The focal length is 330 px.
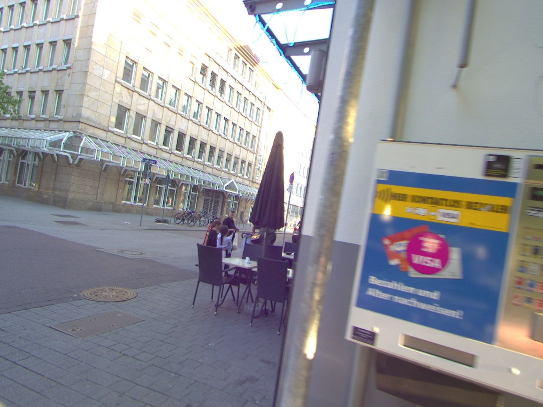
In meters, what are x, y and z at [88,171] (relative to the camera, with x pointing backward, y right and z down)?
(-19.91, -10.97, -1.82)

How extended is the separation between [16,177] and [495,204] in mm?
26817

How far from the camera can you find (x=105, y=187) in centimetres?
2100

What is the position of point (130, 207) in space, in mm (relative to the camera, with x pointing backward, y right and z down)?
(-23049, -9822, 276)

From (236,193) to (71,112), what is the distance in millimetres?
15769

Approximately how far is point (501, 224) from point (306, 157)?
174 feet

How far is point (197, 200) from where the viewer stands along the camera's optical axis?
29.9m

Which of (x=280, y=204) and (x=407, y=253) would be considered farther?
(x=280, y=204)

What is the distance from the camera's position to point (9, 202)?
1833 centimetres

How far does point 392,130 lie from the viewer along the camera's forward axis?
219 cm

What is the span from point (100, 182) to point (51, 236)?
38.1 feet

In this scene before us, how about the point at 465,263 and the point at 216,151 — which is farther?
the point at 216,151

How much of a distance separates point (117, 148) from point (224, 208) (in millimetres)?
14169

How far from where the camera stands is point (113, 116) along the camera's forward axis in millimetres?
20993

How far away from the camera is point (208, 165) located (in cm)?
3040

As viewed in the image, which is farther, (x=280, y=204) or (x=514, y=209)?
(x=280, y=204)

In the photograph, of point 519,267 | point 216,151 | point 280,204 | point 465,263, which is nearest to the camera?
point 519,267

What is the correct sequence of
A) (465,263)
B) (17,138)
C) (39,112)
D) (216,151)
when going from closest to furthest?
1. (465,263)
2. (17,138)
3. (39,112)
4. (216,151)

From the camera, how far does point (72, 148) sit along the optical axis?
1914cm

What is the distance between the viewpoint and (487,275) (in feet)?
4.99

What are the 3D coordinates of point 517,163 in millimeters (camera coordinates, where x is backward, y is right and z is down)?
(-1560, 1120, -176)

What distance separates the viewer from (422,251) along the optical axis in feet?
5.41

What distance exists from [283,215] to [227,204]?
2923 centimetres
